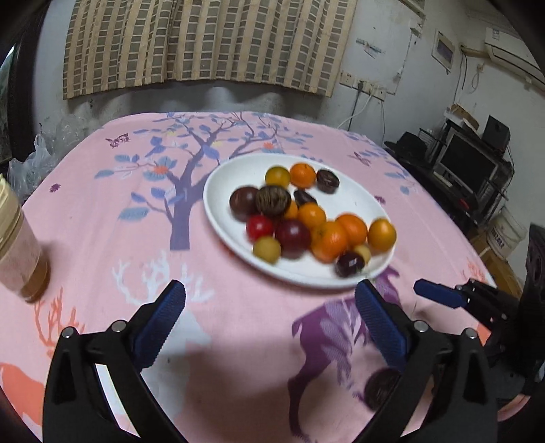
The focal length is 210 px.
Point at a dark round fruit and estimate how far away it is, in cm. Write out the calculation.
Position in the image: (292, 234)
Edges: (286, 219), (300, 255)
Size in the image = √((300 - 286)² + (255 - 219)²) = 39 px
Real size ≈ 3.9 cm
Depth = focal length · real size / size in the image = 210 · 3.9 / 39 = 21.0 cm
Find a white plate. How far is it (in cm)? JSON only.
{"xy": [247, 169], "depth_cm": 31.3}
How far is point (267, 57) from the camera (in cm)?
74.8
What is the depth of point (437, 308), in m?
0.197
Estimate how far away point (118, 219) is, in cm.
21.4
